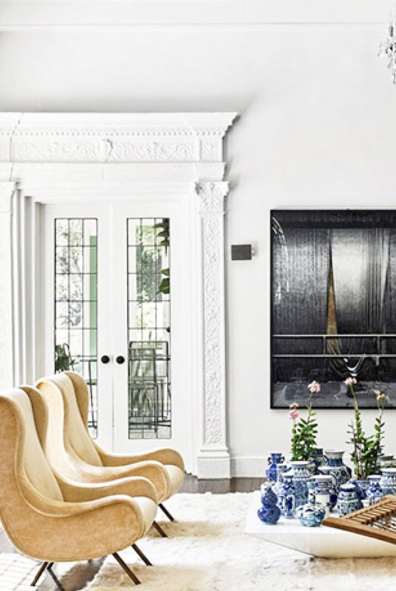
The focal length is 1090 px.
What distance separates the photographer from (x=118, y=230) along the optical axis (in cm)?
871

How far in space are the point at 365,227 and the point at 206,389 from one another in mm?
1753

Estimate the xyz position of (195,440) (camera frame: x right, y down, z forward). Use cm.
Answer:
(-2, 114, 858)

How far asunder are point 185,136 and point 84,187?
2.90 ft

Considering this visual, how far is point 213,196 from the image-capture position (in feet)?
27.5

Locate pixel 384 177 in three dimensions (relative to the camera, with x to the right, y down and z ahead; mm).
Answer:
(1450, -913, 8417)

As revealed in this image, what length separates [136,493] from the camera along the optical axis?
588 centimetres

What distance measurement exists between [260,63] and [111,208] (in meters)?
1.64

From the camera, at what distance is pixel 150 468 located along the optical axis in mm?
6476

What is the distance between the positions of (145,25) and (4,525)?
449 cm

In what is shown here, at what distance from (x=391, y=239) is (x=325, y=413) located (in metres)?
1.44

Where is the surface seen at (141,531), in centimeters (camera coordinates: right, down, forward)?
(-27, 113, 527)

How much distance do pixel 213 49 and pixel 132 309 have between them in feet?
7.05

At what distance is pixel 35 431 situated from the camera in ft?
18.2

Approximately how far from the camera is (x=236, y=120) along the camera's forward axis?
843 cm

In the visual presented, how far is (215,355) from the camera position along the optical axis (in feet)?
27.8

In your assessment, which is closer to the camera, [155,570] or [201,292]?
[155,570]

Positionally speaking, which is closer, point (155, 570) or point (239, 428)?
point (155, 570)

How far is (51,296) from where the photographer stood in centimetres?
875

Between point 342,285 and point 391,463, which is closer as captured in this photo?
point 391,463

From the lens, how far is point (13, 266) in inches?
332
